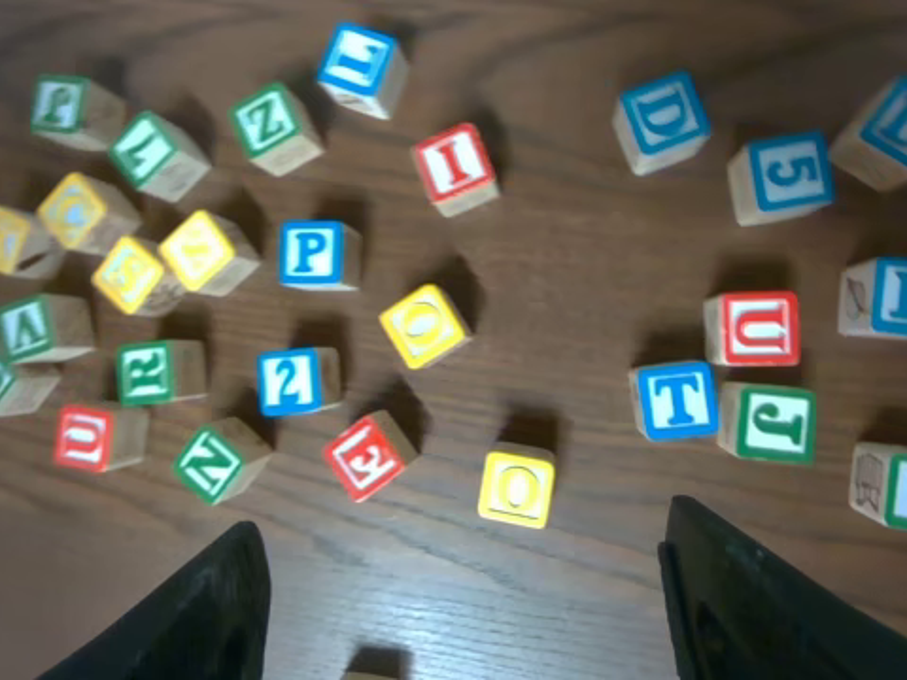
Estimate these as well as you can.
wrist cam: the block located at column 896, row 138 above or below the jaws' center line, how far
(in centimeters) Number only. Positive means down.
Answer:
-4.2
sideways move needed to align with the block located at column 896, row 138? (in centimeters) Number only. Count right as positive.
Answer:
+18.2
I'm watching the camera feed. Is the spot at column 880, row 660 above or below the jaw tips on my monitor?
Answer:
below
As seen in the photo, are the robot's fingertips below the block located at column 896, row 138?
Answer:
yes
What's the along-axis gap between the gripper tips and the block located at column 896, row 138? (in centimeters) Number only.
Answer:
18.8
